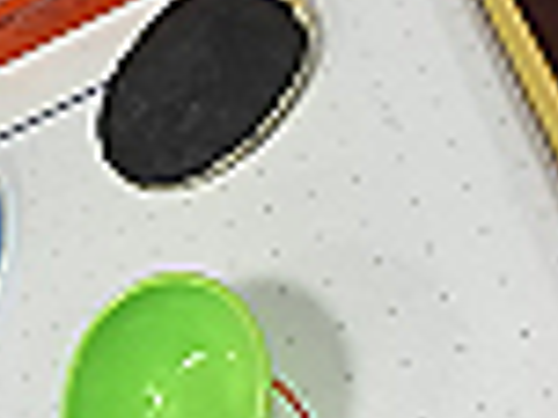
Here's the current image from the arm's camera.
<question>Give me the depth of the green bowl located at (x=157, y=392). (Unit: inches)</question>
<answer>Approximately 13.4 inches.</answer>
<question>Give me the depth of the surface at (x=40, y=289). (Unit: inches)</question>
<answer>Approximately 16.8 inches.</answer>
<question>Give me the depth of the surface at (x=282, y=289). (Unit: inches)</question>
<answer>Approximately 13.6 inches.</answer>
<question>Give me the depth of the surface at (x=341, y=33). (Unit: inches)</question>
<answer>Approximately 15.8 inches.</answer>
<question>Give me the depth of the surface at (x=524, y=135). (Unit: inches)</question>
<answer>Approximately 12.6 inches.</answer>
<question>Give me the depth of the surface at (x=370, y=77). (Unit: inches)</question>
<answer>Approximately 14.8 inches.</answer>
